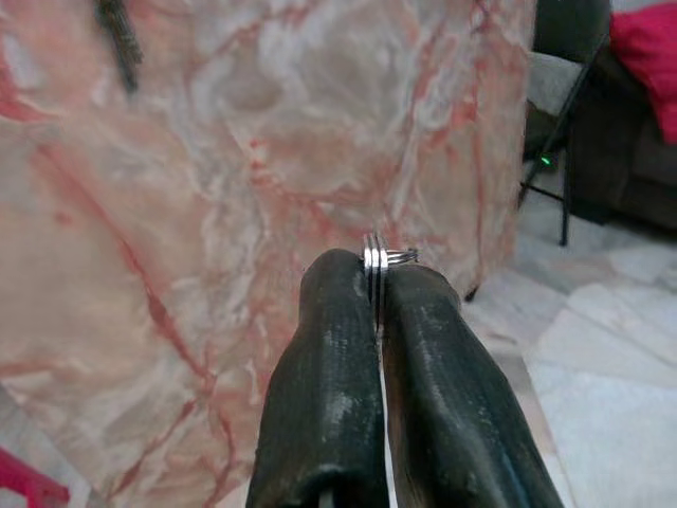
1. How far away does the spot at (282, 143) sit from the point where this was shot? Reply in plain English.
The photo places the spot at (282, 143) at a depth of 18.5 in.
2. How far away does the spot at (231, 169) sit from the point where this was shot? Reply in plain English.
The photo places the spot at (231, 169) at a depth of 17.3 in.
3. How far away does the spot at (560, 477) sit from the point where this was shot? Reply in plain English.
The photo places the spot at (560, 477) at a depth of 31.3 in.
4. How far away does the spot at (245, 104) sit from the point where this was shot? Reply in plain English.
The photo places the spot at (245, 104) at a depth of 16.8 in.
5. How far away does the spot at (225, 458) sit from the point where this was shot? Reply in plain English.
The photo places the spot at (225, 458) at a depth of 22.9 in.
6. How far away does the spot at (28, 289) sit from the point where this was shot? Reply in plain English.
The photo places the spot at (28, 289) at a depth of 14.0 in.
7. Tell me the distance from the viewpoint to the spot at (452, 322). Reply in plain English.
The distance from the camera to the spot at (452, 322) comes out to 2.7 in.
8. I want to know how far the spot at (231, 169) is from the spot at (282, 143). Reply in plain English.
The real-world distance between the spot at (231, 169) and the spot at (282, 143) is approximately 2.6 in.
